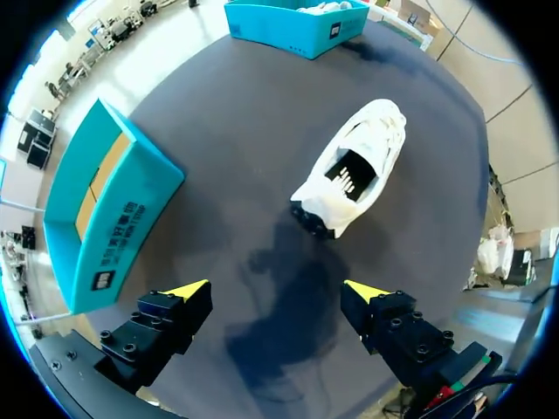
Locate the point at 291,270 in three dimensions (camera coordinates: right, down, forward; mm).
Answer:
(21, 86, 274)

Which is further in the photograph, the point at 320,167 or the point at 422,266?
the point at 422,266

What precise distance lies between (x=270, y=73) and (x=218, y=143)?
0.699 ft

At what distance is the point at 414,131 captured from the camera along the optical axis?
0.996ft

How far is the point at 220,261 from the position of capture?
27.9 centimetres

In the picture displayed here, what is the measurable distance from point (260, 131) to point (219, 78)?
0.669 feet

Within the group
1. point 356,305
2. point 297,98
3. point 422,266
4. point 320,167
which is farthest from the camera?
point 297,98

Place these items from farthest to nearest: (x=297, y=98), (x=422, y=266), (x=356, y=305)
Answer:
(x=297, y=98) > (x=422, y=266) > (x=356, y=305)

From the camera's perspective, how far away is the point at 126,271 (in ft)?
0.895

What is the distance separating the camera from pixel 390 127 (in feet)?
0.683

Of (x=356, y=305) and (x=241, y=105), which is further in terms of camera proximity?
(x=241, y=105)

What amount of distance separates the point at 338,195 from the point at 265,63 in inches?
15.72

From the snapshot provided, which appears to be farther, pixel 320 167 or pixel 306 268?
pixel 306 268

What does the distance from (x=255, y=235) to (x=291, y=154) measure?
0.477 ft

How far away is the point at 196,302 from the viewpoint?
88 mm

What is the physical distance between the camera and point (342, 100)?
316 mm

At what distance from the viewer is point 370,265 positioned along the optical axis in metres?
0.269

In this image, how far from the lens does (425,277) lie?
0.848ft

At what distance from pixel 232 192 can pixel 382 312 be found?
27.2 cm

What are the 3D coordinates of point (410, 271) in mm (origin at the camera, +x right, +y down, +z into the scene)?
(245, 105, 263)

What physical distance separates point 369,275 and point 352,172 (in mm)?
168

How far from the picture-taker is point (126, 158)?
0.163 meters

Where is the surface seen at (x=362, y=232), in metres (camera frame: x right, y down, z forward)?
(0.137, 0.031, 0.278)
